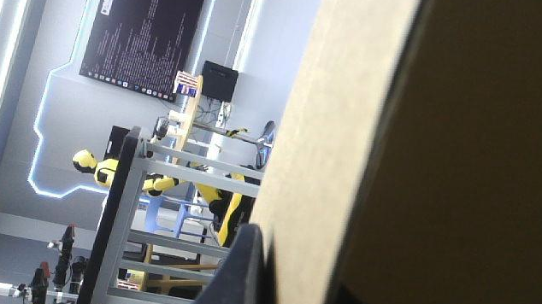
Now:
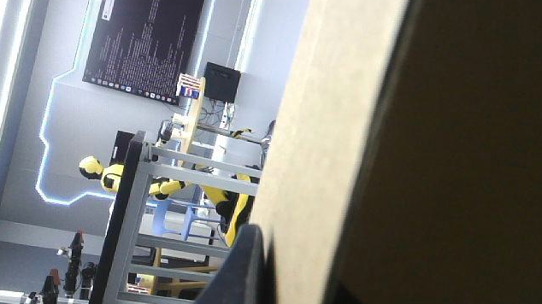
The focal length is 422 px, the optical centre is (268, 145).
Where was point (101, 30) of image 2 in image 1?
[99, 24]
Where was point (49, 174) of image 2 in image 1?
[42, 167]
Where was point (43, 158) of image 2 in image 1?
[36, 150]
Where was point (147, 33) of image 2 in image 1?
[146, 29]
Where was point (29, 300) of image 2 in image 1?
[18, 292]
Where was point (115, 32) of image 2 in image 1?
[114, 27]
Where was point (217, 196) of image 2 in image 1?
[211, 195]
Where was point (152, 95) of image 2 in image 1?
[149, 91]
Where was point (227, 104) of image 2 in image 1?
[224, 103]
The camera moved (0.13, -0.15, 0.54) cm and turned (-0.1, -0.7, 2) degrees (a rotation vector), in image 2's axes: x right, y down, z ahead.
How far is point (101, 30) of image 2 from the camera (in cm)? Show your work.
Match in image 1: (99, 24)
Lens distortion: small
With the camera's turn undone = (99, 24) rotated by (0.1, 0.7, -2) degrees = (101, 30)
Disparity in x = 101 - 101 = 0 px, too small to triangulate
Depth: about 572.4 cm
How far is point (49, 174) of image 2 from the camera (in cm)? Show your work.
Match in image 1: (42, 167)
Lens distortion: small
With the camera's turn undone = (42, 167) rotated by (0.1, 0.7, -2) degrees = (49, 174)
Disparity in x = 49 - 49 = 0 px, too small to triangulate
Depth: about 577.3 cm
